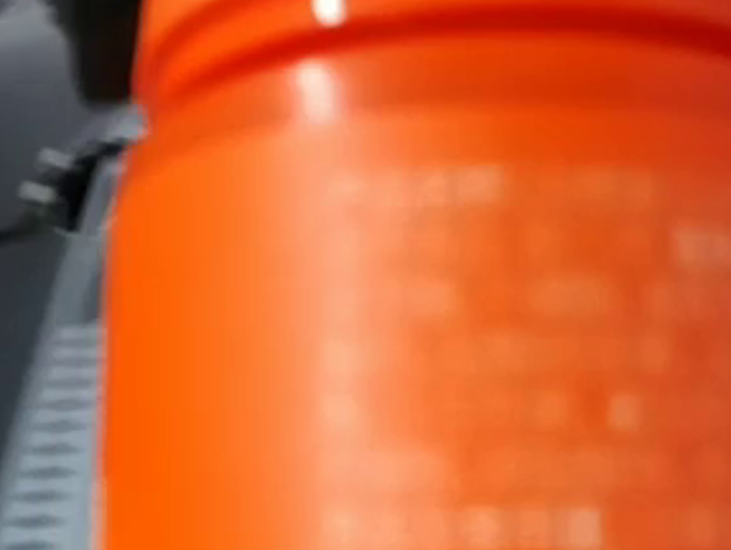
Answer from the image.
Tell me how far into the scene the surface at (21, 510) sits, measured from the camera. (in centimeters)
45.7 centimeters.
How far is the surface at (21, 510) from the surface at (492, 174) in centimeters?
42.5 centimeters.
What's the distance between the surface at (123, 518) and the surface at (396, 75) in centimeters?
2.8 centimeters.
How far away from the viewer does the surface at (492, 174) sit in centimeters?
6.2 centimeters.
Compute the norm of the vector from the surface at (694, 113) to the surface at (632, 255). (in centimeters)
0.8 centimeters.
